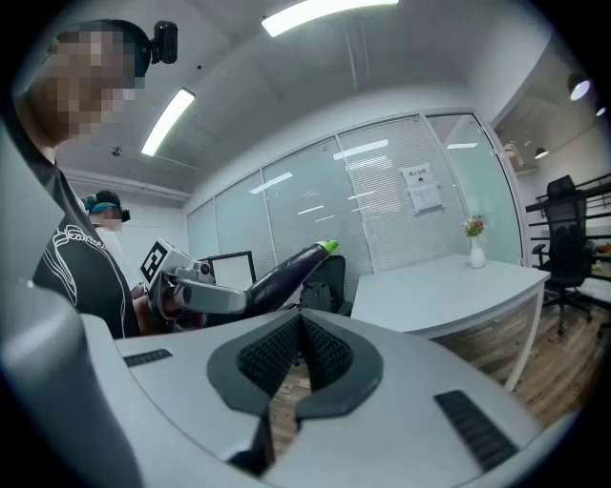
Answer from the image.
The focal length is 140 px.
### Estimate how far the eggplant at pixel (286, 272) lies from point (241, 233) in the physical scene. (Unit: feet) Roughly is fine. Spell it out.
seven feet

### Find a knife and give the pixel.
not in frame

